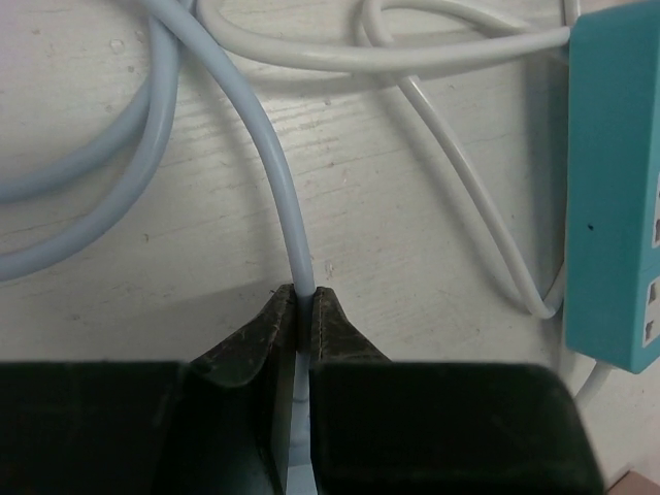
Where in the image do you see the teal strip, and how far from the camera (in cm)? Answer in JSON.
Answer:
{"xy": [617, 186], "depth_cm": 16.2}

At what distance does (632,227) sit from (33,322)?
0.223 m

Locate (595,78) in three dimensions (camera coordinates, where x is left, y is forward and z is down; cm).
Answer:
(-10.6, 15.5, -6.7)

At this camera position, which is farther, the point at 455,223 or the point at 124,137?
the point at 455,223

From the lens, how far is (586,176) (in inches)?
6.73

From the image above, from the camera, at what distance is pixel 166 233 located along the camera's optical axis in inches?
5.40

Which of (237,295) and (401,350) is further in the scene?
(401,350)

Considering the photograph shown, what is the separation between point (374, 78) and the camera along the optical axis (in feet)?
0.508

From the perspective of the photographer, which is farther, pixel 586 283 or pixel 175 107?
pixel 586 283

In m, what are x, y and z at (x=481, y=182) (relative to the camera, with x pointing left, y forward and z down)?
(-0.065, 0.164, -0.028)

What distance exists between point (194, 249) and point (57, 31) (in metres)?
0.075

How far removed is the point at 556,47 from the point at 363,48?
9.4 cm

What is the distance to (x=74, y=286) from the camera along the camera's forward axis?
13.0cm

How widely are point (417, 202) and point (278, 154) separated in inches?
2.83

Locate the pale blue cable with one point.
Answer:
(276,169)

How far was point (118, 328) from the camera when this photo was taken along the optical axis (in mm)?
137

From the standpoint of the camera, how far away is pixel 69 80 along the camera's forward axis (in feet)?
0.390

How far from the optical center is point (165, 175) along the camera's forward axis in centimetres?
13.4

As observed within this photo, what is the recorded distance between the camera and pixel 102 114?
0.407 feet
